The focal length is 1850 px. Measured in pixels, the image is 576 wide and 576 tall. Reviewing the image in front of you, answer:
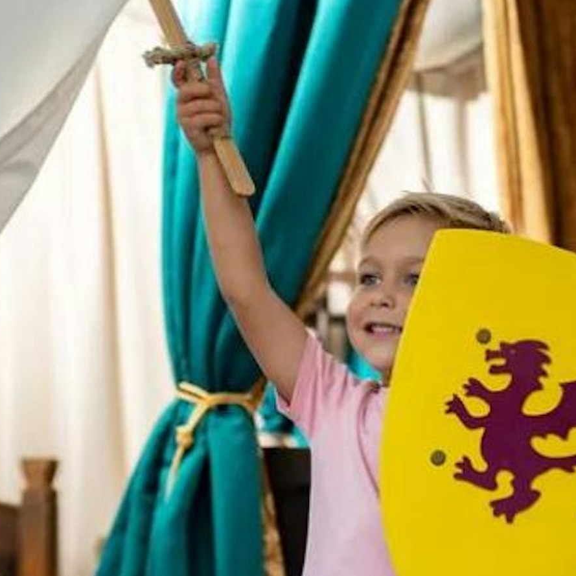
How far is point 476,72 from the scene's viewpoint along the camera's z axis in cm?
388

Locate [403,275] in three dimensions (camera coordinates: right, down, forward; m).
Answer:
(0.13, -0.01, 2.04)

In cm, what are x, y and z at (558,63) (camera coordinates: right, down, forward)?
(55, -46, 379)

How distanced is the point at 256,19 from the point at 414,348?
3.82 feet

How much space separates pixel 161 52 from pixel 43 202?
8.20ft

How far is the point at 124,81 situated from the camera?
4.29 meters

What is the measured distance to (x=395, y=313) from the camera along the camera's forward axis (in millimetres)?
2010

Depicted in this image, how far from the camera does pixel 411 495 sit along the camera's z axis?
6.15 ft

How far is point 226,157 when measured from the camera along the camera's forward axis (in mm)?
1936

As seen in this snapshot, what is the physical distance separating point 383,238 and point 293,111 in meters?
0.92

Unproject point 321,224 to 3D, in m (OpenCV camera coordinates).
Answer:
(0.05, -0.10, 2.99)

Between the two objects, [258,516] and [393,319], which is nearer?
[393,319]

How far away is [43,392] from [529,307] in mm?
2607

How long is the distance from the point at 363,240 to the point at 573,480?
39 cm

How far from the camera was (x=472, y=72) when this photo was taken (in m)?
3.88

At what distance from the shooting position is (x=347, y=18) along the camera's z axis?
293cm

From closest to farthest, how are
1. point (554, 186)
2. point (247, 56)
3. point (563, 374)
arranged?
point (563, 374) < point (247, 56) < point (554, 186)

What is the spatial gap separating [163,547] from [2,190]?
0.94 meters

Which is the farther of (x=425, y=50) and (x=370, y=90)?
(x=425, y=50)

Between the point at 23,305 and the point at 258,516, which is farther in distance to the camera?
the point at 23,305

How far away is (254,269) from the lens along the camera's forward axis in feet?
6.61

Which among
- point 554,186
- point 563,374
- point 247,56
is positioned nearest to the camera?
point 563,374

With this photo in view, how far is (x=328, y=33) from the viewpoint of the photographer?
2.93m
